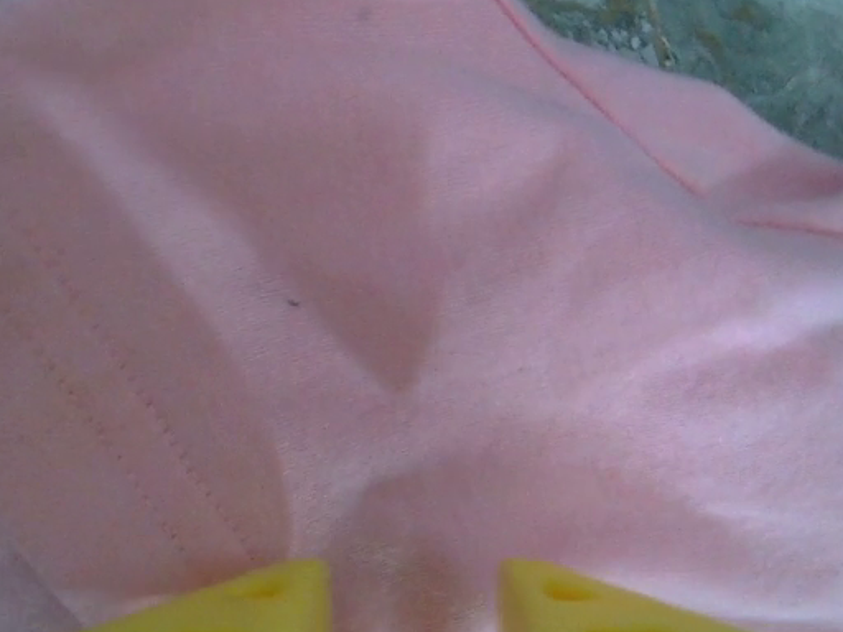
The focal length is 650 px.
How far away does the pink cloth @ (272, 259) sit from the point where this was shot in inches?
about 4 in

Looking at the gripper, is the pink cloth off to its left or its right?
left

